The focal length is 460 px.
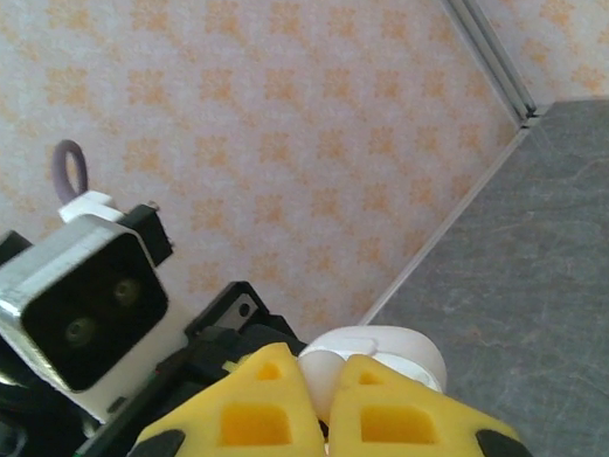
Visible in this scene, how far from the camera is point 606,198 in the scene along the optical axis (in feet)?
1.842

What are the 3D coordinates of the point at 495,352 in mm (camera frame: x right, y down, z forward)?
(223, 145, 528)

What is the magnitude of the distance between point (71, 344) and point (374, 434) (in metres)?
0.105

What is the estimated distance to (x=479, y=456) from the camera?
58mm

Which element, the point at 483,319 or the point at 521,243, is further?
the point at 521,243

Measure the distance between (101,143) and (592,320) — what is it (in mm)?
627

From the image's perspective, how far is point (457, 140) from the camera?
818 mm

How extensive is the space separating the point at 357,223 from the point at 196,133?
30.1cm

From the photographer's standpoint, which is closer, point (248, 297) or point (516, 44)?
point (248, 297)

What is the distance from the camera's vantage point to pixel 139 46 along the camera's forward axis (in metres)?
0.602

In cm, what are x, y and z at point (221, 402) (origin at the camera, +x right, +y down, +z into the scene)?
(-1.3, 2.7, 7.3)

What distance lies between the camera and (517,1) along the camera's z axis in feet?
2.233

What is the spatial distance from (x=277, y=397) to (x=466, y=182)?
2.751 ft

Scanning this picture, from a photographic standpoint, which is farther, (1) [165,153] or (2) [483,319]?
(1) [165,153]

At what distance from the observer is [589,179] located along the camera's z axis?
1.965 ft

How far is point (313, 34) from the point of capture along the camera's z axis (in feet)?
2.241

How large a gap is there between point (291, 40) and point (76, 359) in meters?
0.622

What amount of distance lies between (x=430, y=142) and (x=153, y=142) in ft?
1.521

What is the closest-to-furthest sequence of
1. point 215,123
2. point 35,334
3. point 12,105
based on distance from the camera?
point 35,334, point 12,105, point 215,123

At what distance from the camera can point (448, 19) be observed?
760 mm

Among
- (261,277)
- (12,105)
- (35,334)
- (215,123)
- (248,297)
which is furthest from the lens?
(261,277)

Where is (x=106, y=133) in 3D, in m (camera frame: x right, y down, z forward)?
(-0.261, -0.126, 0.611)

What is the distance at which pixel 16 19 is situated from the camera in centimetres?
55.1
